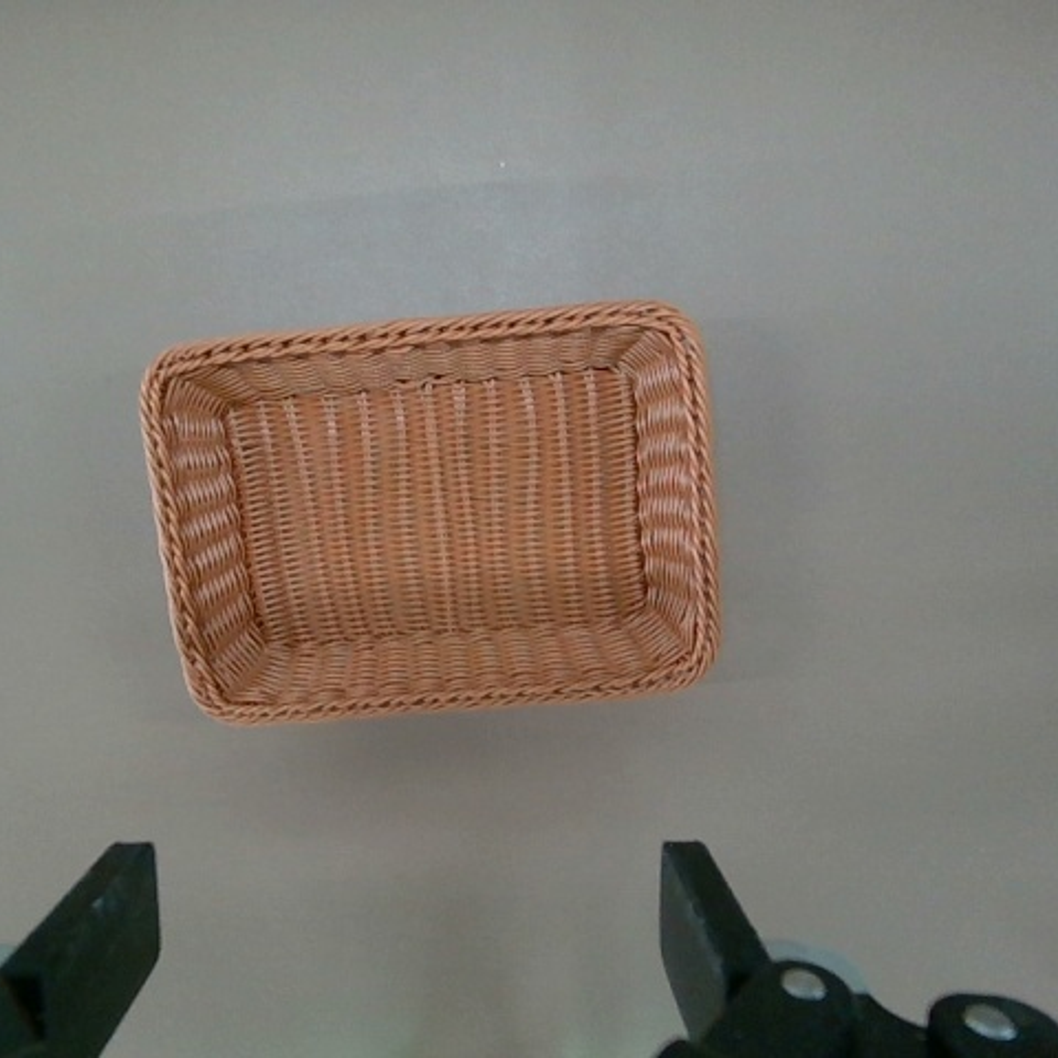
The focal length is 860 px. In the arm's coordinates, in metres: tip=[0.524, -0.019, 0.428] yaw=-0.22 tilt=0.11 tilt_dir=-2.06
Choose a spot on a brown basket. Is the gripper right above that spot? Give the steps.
Brown basket: pixel (417, 512)
Going straight down, the gripper lands at: (468, 508)
Offset right in the picture ≈ -0.034 m
Offset up in the picture ≈ -0.002 m
Picture right, in the arm's axes = (cos(yaw), sin(yaw)) = (cos(-0.22), sin(-0.22)) = (0.976, -0.218)
Picture up, in the arm's axes = (-sin(yaw), cos(yaw)) = (0.218, 0.976)
Move = offset right × picture right + offset up × picture up = -0.034 × (0.976, -0.218) + (-0.002) × (0.218, 0.976) = (-0.034, 0.005) m
Goal = tip + move = (0.524, -0.019) + (-0.034, 0.005) = (0.490, -0.014) m
Distance to move = √((-0.034)² + 0.005²) = 0.034 m
Lined up (within 0.02 m)? 0.034 ≥ 0.02, so no
